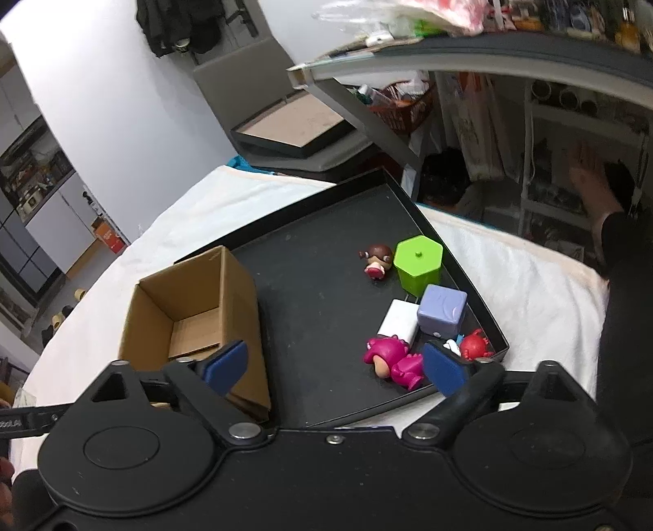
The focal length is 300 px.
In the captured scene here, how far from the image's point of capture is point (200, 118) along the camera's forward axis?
4.895ft

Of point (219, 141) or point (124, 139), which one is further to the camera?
point (219, 141)

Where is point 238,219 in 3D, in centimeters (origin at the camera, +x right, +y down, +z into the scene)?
(-19.4, -10.0, 58.7)

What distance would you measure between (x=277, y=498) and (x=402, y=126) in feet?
2.341

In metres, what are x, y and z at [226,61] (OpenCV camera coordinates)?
(-0.370, -0.700, 0.808)

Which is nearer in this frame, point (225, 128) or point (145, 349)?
point (145, 349)

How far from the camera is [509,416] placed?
5.5 centimetres

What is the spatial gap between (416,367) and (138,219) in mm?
1711

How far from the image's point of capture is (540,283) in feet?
0.927

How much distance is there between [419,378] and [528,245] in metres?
0.217

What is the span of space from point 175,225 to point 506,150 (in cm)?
80.5

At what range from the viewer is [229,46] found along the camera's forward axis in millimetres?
1082

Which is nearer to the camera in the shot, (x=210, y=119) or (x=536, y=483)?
(x=536, y=483)

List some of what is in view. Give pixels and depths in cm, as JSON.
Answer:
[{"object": "red crab-like toy", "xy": [474, 345], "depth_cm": 25.8}]

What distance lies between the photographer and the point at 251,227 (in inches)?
19.13

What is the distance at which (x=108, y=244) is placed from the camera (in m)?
1.811

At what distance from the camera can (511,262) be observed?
316mm

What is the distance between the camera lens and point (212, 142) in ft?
5.273
